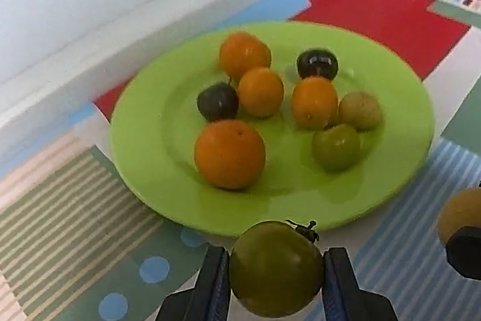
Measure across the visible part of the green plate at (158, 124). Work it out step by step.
Real span ≈ 21.3 cm
Edges: (111, 141), (432, 114)
Span in the image = √((432 − 111)² + (141 − 114)²) = 322 px
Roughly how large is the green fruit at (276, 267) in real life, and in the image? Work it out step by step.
Real span ≈ 2.8 cm
Edges: (276, 221), (276, 317)
Span in the image = 317 − 221 = 96 px
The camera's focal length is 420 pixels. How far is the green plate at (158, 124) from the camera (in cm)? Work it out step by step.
Distance = focal length × real span ÷ span in the image = 420 × 21.3 ÷ 322 = 27.8 cm
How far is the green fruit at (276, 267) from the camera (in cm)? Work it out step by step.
Distance = focal length × real span ÷ span in the image = 420 × 2.8 ÷ 96 = 12.2 cm
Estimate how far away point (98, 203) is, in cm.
24.4
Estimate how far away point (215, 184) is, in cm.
23.2
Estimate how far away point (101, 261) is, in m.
0.216
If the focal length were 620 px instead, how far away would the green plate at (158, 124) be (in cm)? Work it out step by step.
Distance = focal length × real span ÷ span in the image = 620 × 21.3 ÷ 322 = 41.0 cm
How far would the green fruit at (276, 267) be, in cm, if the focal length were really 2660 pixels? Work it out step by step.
Distance = focal length × real span ÷ span in the image = 2660 × 2.8 ÷ 96 = 77.6 cm
